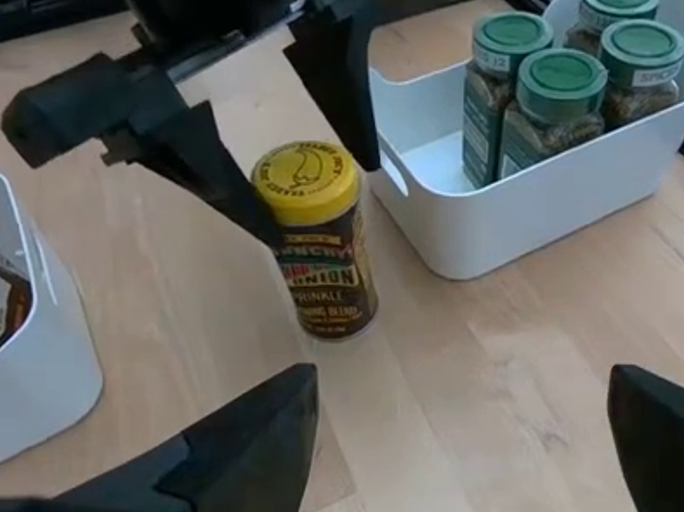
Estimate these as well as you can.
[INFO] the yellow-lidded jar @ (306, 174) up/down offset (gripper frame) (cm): up by 1.5
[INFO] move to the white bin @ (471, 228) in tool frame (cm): right by 2.1, down by 2.0, forward by 19.9
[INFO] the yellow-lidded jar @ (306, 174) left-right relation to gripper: left
